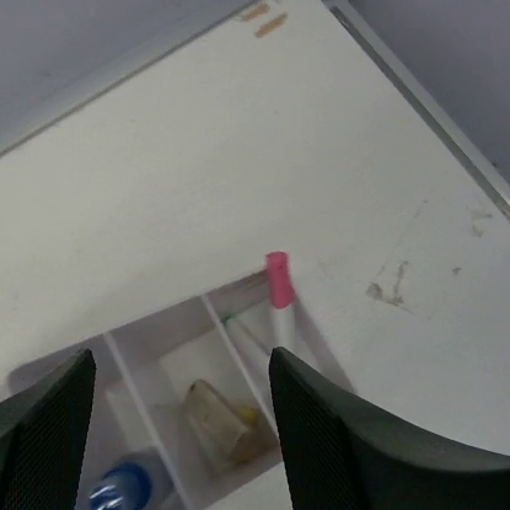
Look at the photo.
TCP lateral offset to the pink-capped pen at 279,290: 2.0 in to the right
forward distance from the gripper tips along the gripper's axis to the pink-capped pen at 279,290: 3.5 in
